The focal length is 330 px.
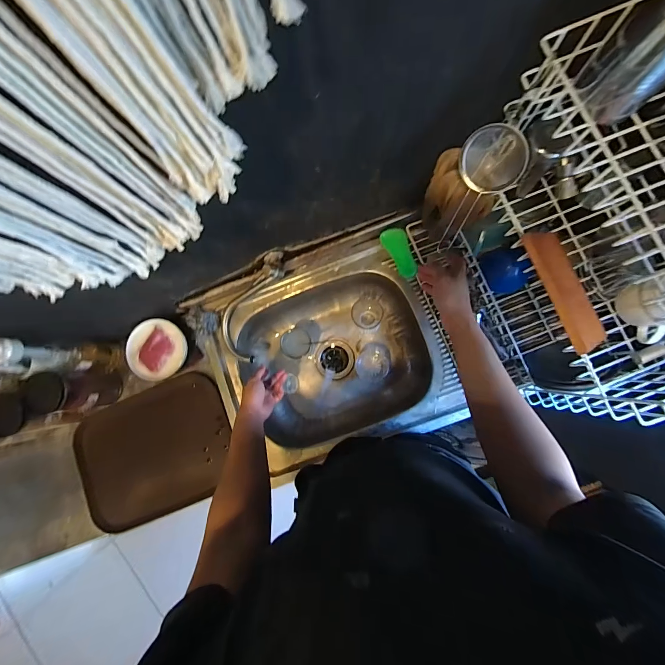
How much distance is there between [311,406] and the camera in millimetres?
924

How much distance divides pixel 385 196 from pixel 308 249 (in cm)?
20.2

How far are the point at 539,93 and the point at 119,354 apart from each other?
0.987m

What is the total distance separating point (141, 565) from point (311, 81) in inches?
79.94

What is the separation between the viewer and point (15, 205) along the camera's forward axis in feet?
1.033

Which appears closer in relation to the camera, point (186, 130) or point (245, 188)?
point (186, 130)

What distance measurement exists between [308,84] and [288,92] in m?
0.024

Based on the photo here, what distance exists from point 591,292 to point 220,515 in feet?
2.237

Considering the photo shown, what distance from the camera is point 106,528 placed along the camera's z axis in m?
0.846

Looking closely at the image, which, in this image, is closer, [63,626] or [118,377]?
[118,377]

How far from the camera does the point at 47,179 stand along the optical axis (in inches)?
11.97

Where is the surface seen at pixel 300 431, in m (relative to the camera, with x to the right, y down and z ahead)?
(-0.089, 0.271, 0.916)

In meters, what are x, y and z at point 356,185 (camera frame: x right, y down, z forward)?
(0.043, -0.268, 0.605)

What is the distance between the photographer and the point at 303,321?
94.2 centimetres

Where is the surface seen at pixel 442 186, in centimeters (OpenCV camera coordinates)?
(20.3, -26.9, 61.4)

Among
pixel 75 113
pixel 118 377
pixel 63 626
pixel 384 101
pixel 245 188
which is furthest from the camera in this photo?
pixel 63 626

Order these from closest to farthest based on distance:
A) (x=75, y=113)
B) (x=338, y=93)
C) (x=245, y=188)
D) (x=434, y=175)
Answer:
(x=75, y=113) → (x=338, y=93) → (x=245, y=188) → (x=434, y=175)

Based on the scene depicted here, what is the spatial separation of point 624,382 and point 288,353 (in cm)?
68.9

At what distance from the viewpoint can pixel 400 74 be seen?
41.6 centimetres

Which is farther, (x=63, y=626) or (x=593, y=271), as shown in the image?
(x=63, y=626)

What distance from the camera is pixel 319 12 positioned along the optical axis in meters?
0.302

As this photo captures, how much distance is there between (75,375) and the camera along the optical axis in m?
0.759

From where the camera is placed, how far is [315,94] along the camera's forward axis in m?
0.388
